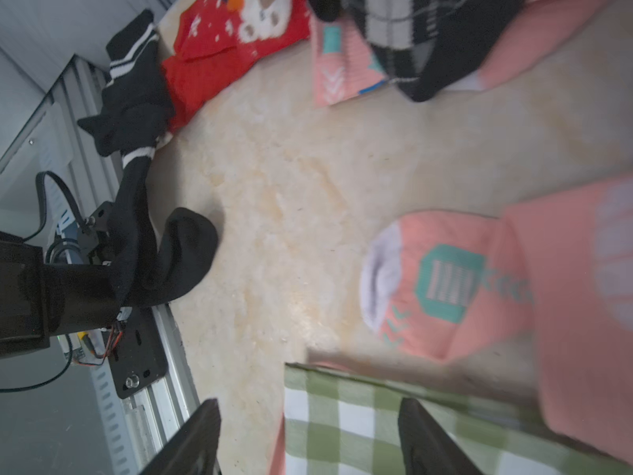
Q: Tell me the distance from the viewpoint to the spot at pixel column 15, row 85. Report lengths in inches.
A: It's about 14.3 inches away.
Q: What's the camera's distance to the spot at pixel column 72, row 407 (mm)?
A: The camera is 313 millimetres from the spot at pixel column 72, row 407.
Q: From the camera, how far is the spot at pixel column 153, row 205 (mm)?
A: Its depth is about 296 millimetres.
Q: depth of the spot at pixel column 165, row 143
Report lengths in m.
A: Somewhere near 0.281 metres.
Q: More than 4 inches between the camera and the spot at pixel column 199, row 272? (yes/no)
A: Yes.
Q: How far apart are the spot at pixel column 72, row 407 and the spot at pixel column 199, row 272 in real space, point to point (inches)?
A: Around 10.2 inches.
